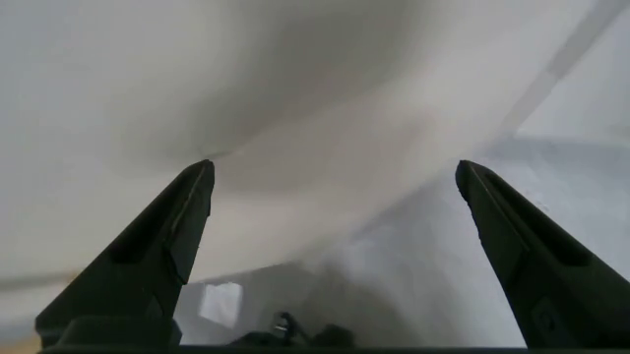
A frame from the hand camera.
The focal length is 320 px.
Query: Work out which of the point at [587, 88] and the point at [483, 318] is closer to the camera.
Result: point at [587, 88]
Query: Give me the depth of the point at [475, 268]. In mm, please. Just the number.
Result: 602
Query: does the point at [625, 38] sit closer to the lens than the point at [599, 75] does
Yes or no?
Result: yes
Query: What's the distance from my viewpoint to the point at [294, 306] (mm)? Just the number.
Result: 708
